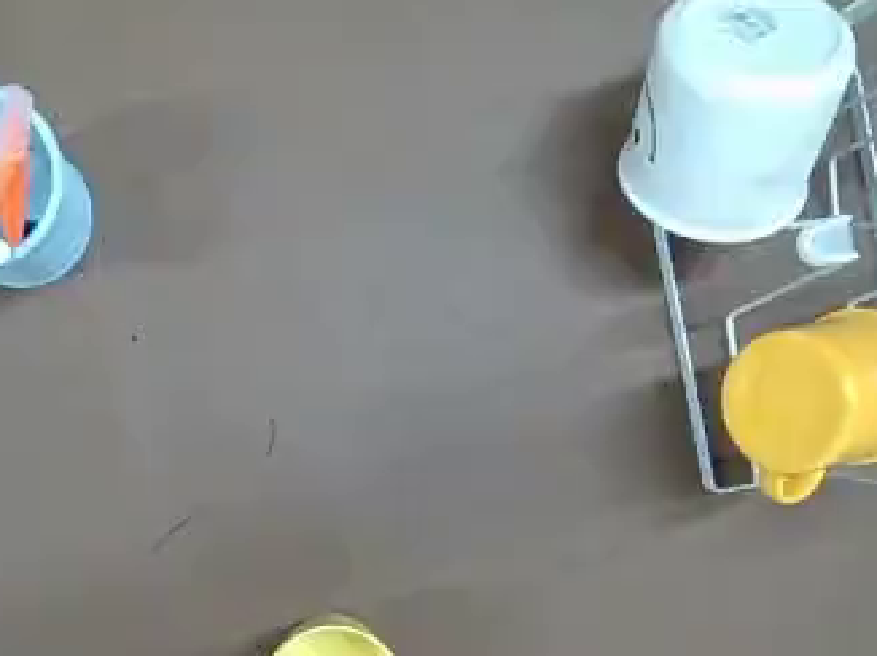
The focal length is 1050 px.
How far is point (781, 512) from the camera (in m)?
0.61
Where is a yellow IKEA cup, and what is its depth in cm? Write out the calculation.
Pixel: (835, 391)
Edges: (800, 330), (861, 461)
Size in pixels = sqrt((861 - 800)**2 + (461 - 330)**2) = 145 px
Physical size ~ 6.7 cm
Depth = focal length * physical size / size in pixels = 1050 * 6.7 / 145 = 48.5 cm
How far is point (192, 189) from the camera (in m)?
0.60
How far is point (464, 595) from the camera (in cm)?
61.4
